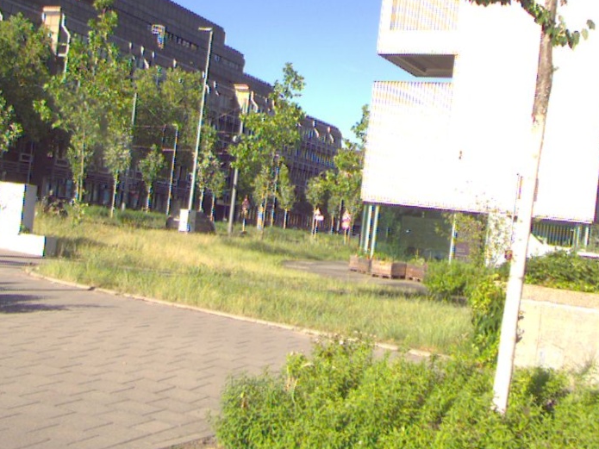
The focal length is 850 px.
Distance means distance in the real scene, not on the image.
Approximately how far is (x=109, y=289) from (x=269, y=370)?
4.95 metres

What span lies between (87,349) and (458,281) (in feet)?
57.4

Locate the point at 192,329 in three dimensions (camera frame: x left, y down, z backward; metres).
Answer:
(1.17, 1.11, -9.22)

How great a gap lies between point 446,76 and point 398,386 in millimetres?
34659

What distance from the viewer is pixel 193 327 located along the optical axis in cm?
945

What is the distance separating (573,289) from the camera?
29.4 ft

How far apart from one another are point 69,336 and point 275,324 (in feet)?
9.95

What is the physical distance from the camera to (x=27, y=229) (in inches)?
737

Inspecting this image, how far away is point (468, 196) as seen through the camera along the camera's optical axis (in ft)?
111

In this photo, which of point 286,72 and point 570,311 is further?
point 286,72

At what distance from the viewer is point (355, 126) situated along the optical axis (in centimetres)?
4838

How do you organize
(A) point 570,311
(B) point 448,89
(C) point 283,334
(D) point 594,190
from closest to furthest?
1. (A) point 570,311
2. (C) point 283,334
3. (D) point 594,190
4. (B) point 448,89

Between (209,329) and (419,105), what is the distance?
2693cm

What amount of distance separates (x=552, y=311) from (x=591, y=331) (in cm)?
43

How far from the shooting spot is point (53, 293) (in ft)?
36.1

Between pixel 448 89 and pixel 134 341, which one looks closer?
pixel 134 341

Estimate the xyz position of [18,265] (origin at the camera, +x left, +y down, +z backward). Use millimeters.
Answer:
(5041, 700, -15130)

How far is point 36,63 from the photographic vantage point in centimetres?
7967

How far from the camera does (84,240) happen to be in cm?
2146

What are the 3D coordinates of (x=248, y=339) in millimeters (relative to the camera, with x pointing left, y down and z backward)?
(549, 1192, -9091)

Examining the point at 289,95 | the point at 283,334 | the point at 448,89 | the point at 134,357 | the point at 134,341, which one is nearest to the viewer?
the point at 134,357

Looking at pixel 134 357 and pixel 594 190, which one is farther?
pixel 594 190

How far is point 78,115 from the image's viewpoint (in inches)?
995
